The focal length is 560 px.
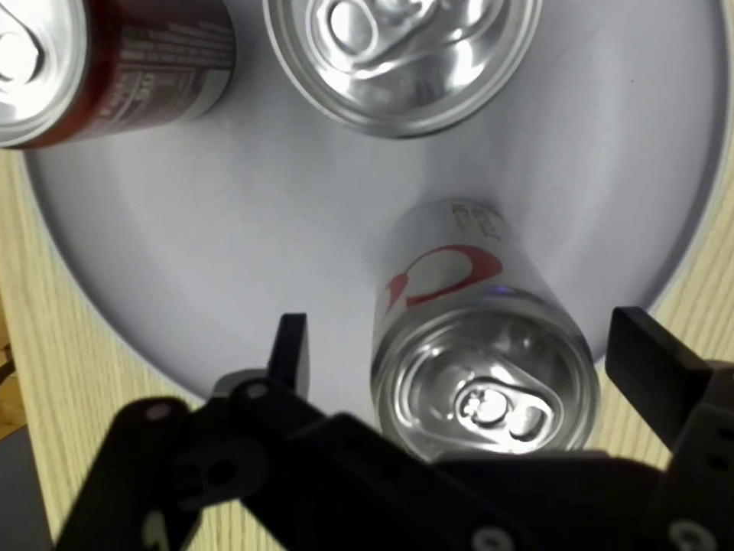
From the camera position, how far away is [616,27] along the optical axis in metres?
0.20

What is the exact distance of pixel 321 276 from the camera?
0.24 metres

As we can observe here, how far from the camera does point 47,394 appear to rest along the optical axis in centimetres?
27.4

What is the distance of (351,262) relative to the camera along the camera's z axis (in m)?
0.24

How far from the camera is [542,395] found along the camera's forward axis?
136mm

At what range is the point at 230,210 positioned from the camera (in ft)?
0.76

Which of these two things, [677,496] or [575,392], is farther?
[575,392]

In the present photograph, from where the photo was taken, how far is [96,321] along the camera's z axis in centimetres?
25.8

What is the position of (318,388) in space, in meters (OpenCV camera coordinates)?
(-0.022, 0.051, 0.255)

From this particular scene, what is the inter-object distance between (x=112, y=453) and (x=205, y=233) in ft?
0.50

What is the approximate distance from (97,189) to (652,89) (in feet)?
0.72

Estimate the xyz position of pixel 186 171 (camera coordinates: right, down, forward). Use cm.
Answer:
(-7.4, -4.3, 22.8)

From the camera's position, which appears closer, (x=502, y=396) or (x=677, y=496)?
(x=677, y=496)

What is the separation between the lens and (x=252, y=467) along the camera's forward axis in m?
0.10

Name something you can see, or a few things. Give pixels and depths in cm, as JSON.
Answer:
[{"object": "plate", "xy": [203, 230], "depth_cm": 23.6}, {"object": "silver can", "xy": [482, 353], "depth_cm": 13.3}]

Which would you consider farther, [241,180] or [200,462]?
[241,180]

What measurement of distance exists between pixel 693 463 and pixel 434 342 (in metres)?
0.06

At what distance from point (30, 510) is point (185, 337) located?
62.0cm
